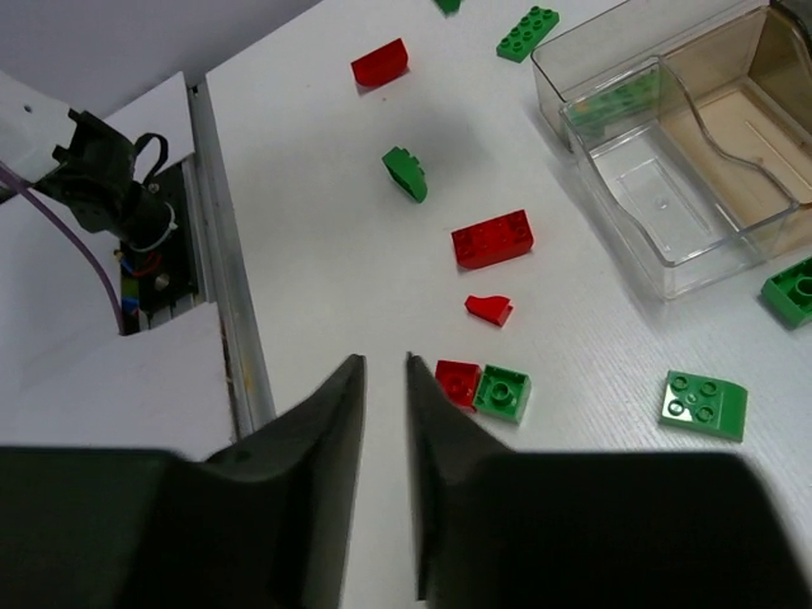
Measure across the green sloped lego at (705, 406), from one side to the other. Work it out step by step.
Physical size ≈ 3.4 cm
Opposite edges: (700, 431), (711, 378)
Size in the image = √((711 - 700)² + (431 - 378)²) = 54 px
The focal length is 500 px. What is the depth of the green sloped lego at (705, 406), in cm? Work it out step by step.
Distance = focal length × physical size / size in the image = 500 × 3.4 / 54 = 31.5 cm
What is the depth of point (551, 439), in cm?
34.5
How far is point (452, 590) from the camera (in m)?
0.062
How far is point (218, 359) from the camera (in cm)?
47.4
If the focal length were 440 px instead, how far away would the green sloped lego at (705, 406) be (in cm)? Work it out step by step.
Distance = focal length × physical size / size in the image = 440 × 3.4 / 54 = 27.7 cm
